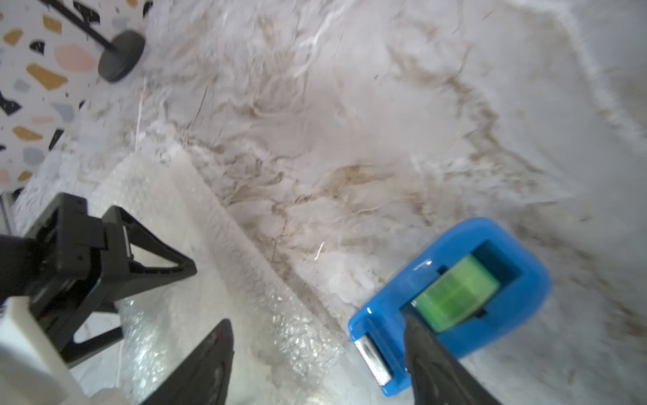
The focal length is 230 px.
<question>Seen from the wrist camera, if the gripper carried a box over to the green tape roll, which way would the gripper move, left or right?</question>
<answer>right</answer>
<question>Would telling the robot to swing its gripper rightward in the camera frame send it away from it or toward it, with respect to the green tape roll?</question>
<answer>toward it</answer>
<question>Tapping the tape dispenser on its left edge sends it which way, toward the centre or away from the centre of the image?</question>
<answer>away from the centre</answer>
